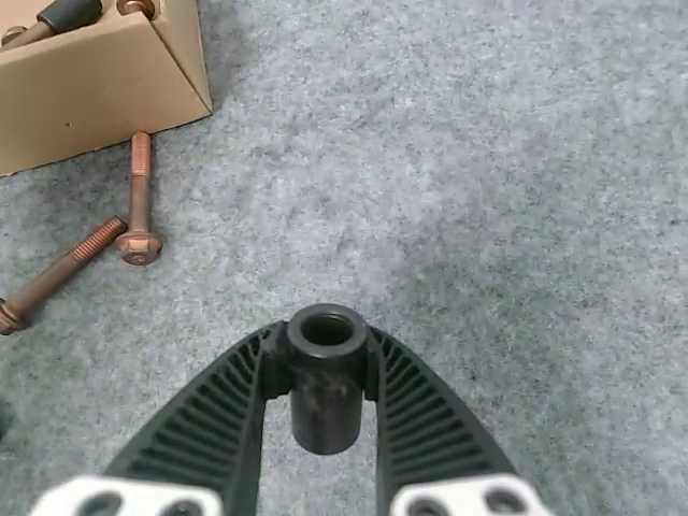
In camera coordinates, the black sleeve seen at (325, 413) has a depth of 12.4 centimetres.
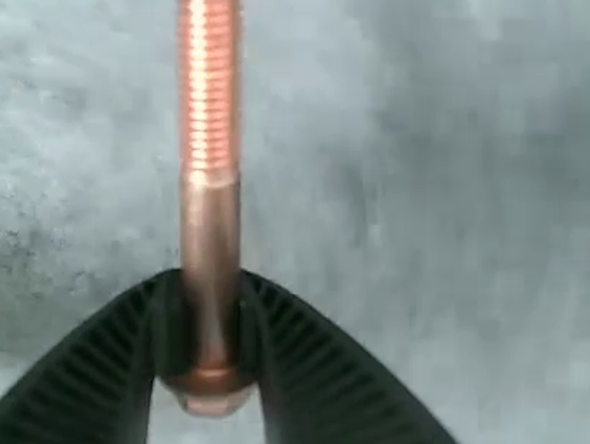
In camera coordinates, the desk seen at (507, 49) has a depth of 16.0 centimetres.
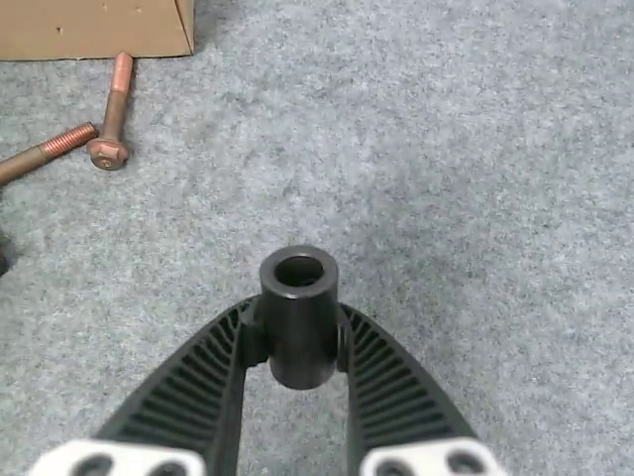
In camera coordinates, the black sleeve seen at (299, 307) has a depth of 11.1 centimetres.
